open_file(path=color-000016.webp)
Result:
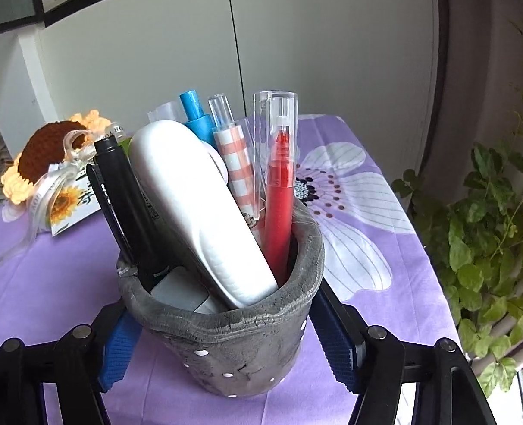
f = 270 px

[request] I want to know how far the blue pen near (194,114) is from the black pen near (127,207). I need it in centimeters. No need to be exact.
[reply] 4
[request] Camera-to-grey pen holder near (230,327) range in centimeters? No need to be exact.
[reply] 6
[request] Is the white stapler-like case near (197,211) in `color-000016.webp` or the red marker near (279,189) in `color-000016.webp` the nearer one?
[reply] white stapler-like case
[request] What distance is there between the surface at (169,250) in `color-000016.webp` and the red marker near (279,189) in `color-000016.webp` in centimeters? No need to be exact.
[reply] 4
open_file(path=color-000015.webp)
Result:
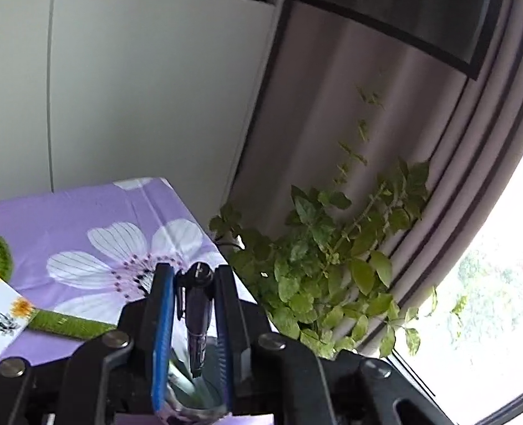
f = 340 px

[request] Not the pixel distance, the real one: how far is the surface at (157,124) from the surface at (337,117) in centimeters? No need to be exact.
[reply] 43
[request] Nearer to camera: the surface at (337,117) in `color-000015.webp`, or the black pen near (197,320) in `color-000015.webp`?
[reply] black pen near (197,320) in `color-000015.webp`
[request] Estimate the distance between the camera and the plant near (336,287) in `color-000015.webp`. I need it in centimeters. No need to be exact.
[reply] 72
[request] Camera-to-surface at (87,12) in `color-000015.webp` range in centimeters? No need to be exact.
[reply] 47
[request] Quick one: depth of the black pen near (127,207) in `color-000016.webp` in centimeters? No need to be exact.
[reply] 7
